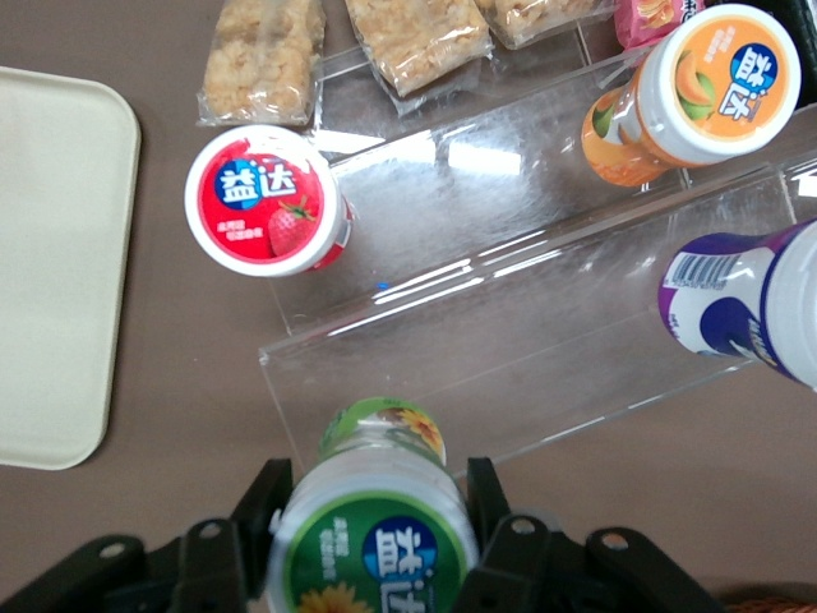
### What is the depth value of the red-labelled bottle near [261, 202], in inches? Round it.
7 in.

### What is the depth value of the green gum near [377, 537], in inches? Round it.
5 in.

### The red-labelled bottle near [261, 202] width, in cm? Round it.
5 cm.

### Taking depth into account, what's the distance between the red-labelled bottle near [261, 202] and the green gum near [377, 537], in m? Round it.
0.12 m.

